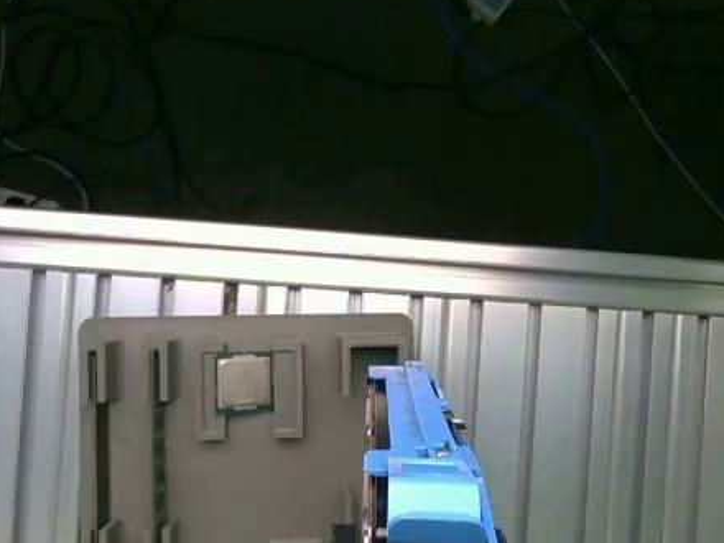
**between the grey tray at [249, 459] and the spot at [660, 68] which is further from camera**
Looks like the spot at [660, 68].

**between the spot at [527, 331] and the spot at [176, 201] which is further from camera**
Looks like the spot at [176, 201].

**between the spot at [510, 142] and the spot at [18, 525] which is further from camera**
Looks like the spot at [510, 142].

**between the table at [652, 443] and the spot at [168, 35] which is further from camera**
Looks like the spot at [168, 35].

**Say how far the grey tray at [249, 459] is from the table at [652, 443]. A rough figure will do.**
Straight line: 270 mm.

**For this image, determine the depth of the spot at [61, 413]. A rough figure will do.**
Looks like 411 mm.

